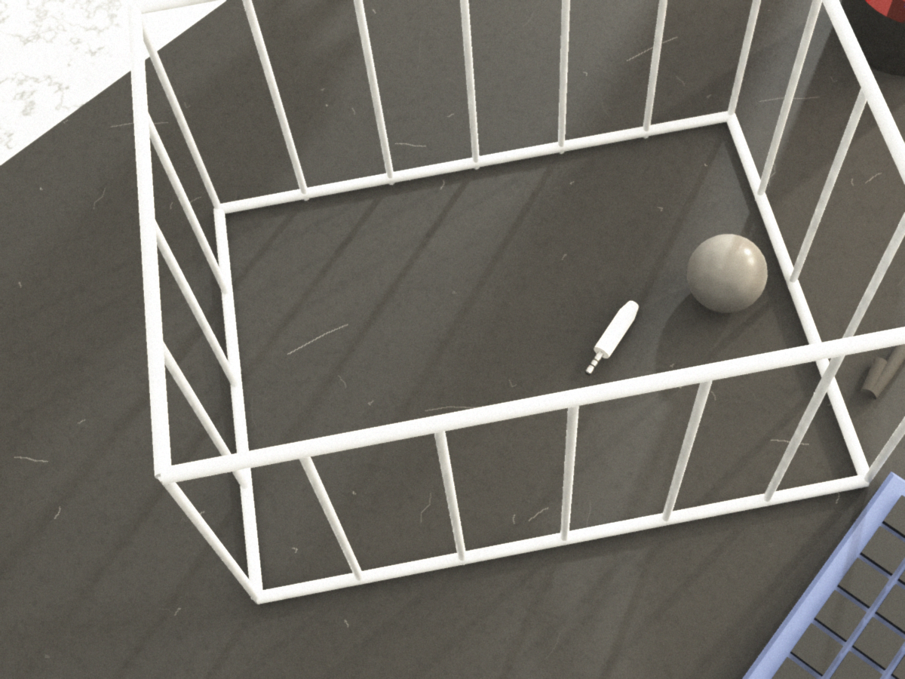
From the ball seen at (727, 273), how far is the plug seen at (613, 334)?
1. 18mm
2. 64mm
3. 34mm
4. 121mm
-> 2
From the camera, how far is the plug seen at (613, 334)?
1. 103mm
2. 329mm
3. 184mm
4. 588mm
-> 4
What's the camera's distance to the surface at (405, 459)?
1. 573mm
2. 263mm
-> 1
